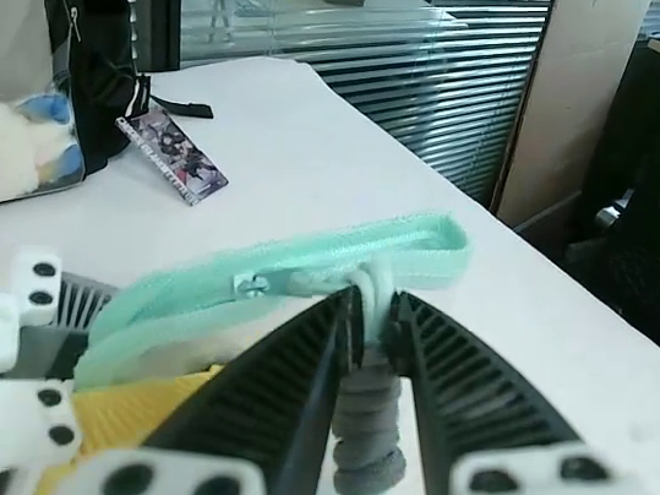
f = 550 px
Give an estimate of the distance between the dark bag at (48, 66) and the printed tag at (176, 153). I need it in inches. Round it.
Measured point to point, the dark bag at (48, 66) and the printed tag at (176, 153) are 5 in apart.
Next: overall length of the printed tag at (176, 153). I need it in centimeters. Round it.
Measured end to end, the printed tag at (176, 153) is approximately 9 cm.
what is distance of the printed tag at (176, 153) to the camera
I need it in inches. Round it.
Measured from the camera, the printed tag at (176, 153) is 19 in away.
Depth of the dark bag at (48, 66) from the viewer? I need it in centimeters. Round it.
The distance between the lens and the dark bag at (48, 66) is 40 cm.
